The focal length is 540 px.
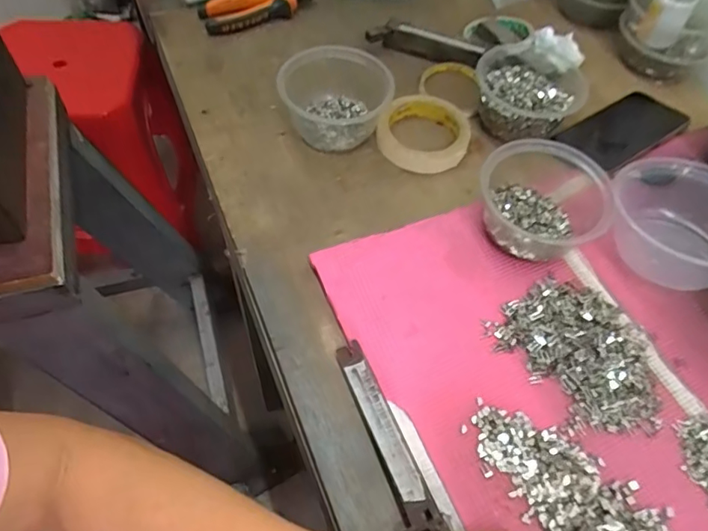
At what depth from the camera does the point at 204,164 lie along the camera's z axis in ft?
1.82

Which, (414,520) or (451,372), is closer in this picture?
(414,520)

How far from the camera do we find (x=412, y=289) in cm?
46.9

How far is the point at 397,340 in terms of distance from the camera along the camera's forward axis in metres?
0.44

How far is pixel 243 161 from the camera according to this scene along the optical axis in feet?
1.82

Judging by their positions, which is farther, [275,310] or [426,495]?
[275,310]

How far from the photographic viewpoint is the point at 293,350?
0.44 metres

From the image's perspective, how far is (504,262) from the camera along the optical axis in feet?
1.60

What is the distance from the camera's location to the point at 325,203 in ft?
1.71

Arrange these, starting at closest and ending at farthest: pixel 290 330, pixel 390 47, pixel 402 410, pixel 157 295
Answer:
pixel 402 410, pixel 290 330, pixel 390 47, pixel 157 295

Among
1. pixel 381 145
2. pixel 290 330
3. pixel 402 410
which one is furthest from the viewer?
pixel 381 145

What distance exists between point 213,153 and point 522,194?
1.023ft

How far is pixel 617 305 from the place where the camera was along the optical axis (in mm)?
474

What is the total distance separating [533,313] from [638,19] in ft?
1.41

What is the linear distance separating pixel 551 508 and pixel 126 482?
28.8cm

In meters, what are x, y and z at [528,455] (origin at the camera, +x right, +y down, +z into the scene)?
(0.128, 0.139, 0.395)

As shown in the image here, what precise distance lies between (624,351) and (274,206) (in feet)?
1.08

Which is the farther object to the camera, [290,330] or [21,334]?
[21,334]

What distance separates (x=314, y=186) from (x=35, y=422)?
0.30m

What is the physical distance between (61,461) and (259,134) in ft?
1.18

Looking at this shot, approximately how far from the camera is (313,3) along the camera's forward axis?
2.259ft

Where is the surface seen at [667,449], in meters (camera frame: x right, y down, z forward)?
(0.236, 0.138, 0.405)

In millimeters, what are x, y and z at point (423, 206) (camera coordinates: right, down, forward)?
(70, -60, 542)
